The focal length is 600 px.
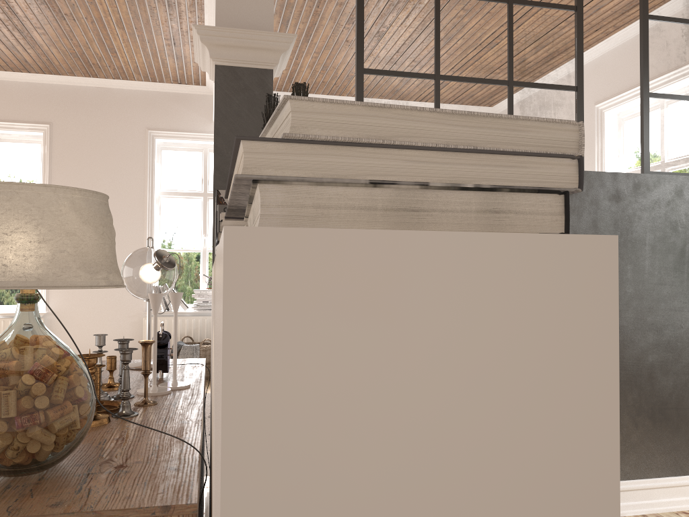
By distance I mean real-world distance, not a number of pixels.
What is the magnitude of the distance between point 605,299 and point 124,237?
21.1 feet

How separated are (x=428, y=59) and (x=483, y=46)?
27 cm

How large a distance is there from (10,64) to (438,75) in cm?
498

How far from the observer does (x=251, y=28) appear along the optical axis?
2.36 m

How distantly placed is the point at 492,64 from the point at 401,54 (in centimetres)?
43

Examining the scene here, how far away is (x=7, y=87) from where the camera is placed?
607 centimetres

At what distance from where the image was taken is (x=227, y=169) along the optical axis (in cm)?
233

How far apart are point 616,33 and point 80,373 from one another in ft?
17.3

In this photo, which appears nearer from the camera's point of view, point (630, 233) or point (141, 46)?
point (630, 233)

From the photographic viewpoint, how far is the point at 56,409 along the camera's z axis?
0.87 meters

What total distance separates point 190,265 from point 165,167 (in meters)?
1.11

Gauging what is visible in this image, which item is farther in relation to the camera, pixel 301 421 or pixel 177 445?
pixel 177 445

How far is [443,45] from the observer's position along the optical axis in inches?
104

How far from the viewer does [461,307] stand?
328 millimetres

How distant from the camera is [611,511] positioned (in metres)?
0.34

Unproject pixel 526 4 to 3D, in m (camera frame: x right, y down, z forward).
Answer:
(0.84, -1.17, 2.74)

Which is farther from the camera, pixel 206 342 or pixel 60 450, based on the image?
pixel 206 342

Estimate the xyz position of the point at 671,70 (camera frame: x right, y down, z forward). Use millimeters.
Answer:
(1594, -916, 2906)

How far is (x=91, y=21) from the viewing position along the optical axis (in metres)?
4.80

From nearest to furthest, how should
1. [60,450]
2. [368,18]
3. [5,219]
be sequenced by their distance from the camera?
[5,219]
[60,450]
[368,18]

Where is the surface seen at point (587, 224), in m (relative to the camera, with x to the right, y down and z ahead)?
(1.08, -0.15, 2.67)

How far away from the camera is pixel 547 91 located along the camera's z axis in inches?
109

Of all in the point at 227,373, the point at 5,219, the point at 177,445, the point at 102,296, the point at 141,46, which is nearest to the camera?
the point at 227,373
